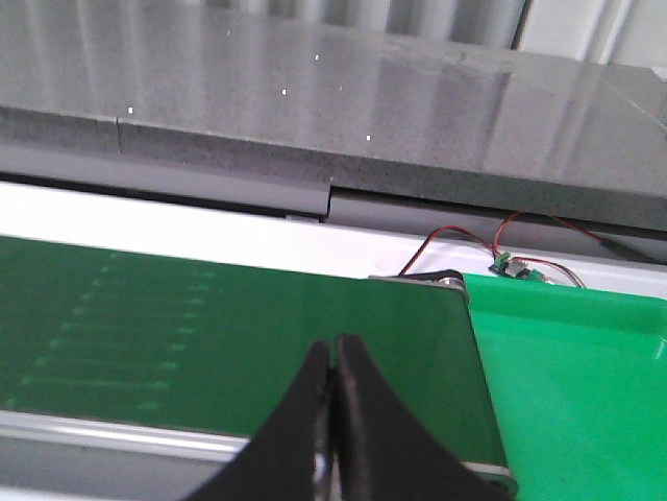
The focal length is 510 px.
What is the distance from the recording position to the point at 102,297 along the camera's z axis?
351 millimetres

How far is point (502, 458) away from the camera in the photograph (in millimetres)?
281

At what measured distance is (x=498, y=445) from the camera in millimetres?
289

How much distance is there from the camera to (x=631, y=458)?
36.2cm

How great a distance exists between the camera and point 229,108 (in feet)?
1.956

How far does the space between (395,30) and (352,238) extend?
2.052 ft

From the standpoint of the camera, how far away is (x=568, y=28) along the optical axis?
101.1 cm

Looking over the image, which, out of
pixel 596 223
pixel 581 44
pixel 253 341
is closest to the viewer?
pixel 253 341

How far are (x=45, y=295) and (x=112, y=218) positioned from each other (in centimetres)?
21.4

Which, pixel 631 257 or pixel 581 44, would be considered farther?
pixel 581 44

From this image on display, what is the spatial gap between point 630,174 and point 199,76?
0.528 m

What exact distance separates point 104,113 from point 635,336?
564 mm

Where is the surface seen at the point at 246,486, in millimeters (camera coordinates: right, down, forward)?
(-10, 30, 63)

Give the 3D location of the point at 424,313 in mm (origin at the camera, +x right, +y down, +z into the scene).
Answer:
(68, 54, 371)

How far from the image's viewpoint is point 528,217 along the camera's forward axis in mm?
572

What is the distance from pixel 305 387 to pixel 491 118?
649 millimetres

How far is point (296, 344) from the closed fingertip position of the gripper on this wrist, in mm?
222

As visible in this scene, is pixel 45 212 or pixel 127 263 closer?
pixel 127 263

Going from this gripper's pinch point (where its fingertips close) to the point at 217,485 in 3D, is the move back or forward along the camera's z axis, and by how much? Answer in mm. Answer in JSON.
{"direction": "back", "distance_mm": 53}

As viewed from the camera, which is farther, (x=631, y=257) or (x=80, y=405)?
(x=631, y=257)

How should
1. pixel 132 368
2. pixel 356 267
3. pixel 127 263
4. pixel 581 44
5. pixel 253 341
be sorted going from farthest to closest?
1. pixel 581 44
2. pixel 356 267
3. pixel 127 263
4. pixel 253 341
5. pixel 132 368

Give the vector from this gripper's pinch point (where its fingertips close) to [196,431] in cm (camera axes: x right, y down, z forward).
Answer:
(-7.5, 7.1, 16.1)

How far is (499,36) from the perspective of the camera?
40.52 inches

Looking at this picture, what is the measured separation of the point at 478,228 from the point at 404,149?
12.3 centimetres

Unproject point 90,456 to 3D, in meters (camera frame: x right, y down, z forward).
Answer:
(-0.134, 0.121, 0.289)

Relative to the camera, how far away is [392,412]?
0.081 m

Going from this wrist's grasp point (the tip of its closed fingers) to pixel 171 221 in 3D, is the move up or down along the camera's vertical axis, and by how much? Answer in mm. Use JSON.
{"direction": "up", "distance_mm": 50}
